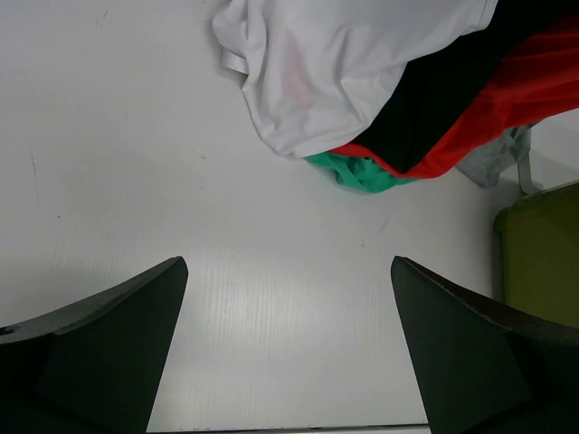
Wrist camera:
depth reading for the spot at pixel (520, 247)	48 cm
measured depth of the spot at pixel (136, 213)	34 cm
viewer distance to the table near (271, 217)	40 cm
